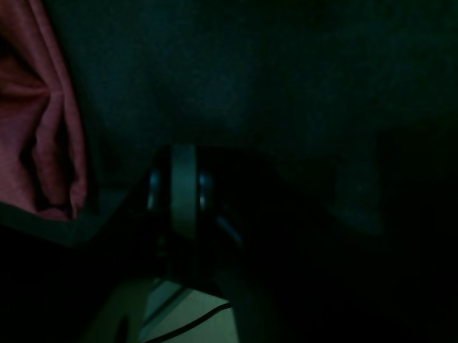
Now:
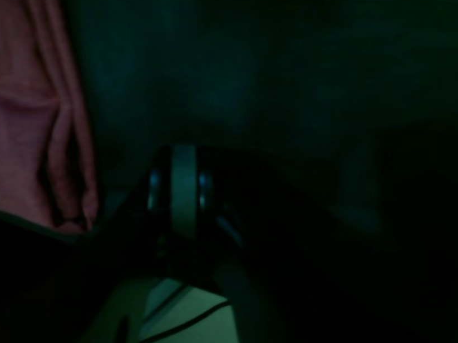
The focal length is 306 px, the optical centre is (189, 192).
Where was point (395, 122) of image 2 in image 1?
[385, 122]
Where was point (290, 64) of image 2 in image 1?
[281, 66]
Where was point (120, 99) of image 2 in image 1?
[115, 103]
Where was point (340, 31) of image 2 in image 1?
[330, 33]
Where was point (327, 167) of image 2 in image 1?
[320, 168]
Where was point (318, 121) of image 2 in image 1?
[309, 122]
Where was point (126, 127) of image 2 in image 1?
[122, 130]
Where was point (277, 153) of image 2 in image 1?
[270, 154]
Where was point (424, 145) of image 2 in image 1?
[414, 145]
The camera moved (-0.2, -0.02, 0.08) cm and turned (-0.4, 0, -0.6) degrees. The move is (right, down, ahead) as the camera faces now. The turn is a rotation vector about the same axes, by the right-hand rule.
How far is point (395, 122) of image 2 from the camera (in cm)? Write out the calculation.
Match in image 1: (385, 122)
Lens distortion: small
With the camera's turn undone = (385, 122) rotated by (0.4, 0, 0.6) degrees = (386, 122)
Disparity in x = 386 - 395 = -9 px, too small to triangulate
Depth by eye: about 8.0 cm
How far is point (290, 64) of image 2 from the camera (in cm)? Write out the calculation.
Match in image 1: (281, 66)
Lens distortion: small
With the camera's turn undone = (281, 66) rotated by (0.4, 0, 0.6) degrees = (283, 64)
Disparity in x = 283 - 290 = -7 px, too small to triangulate
Depth by eye: about 8.9 cm
